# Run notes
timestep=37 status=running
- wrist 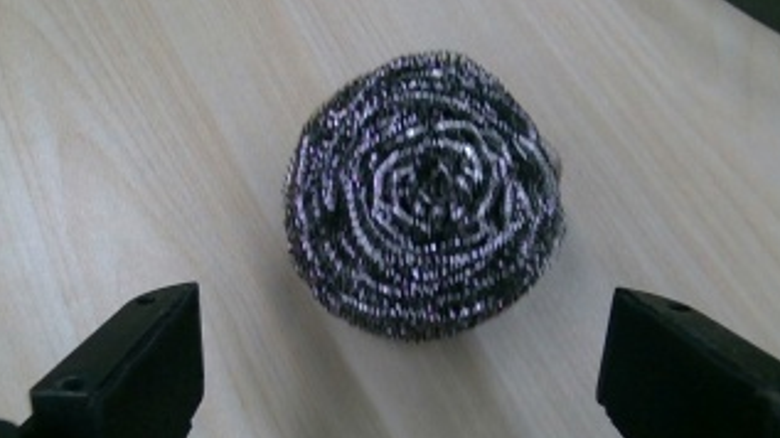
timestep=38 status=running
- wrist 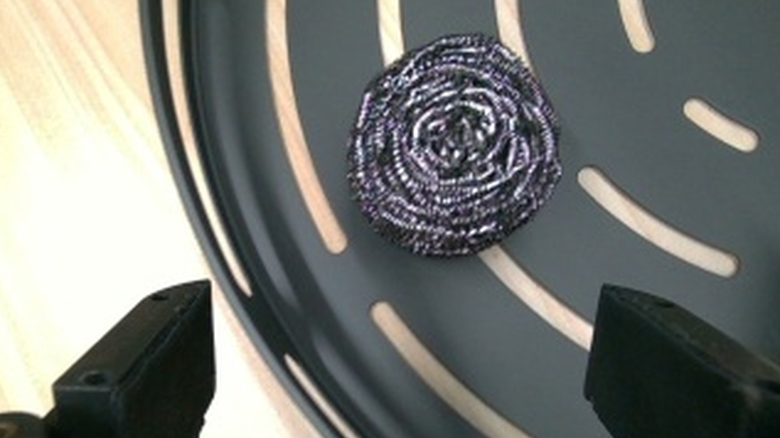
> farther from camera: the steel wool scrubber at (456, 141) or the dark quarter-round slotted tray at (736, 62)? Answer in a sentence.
The dark quarter-round slotted tray lies farther out.
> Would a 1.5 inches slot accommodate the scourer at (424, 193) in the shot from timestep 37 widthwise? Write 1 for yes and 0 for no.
0
